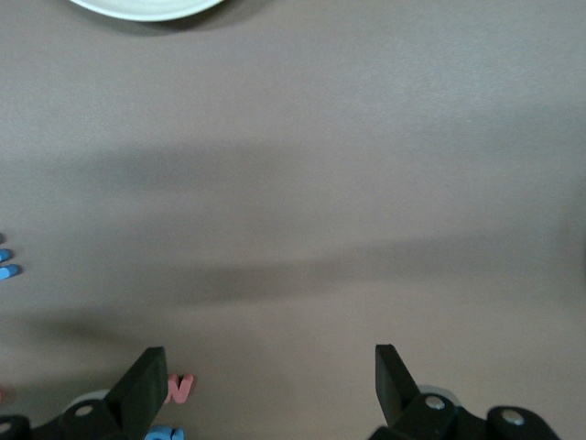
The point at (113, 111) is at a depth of 24.8 centimetres.
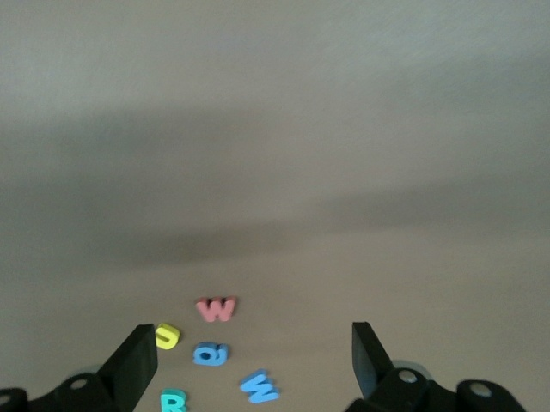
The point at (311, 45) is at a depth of 24.6 centimetres.
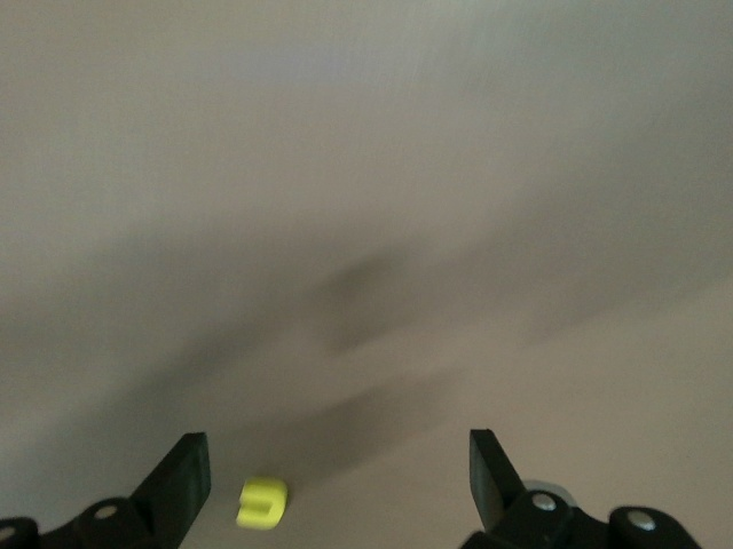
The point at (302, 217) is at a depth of 20.3 centimetres.
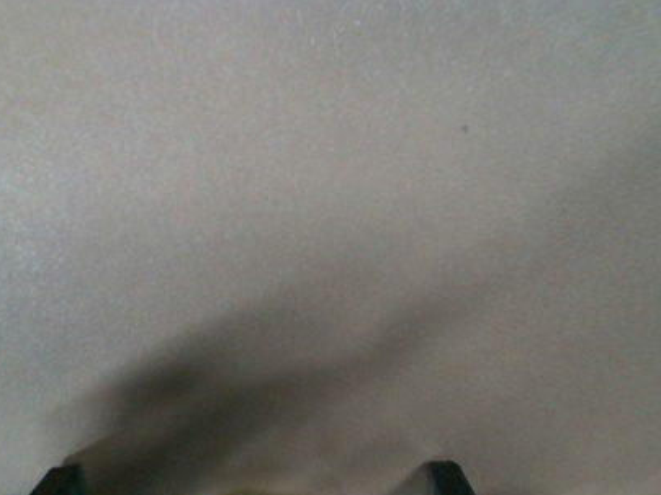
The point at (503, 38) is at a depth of 12.7 centimetres.
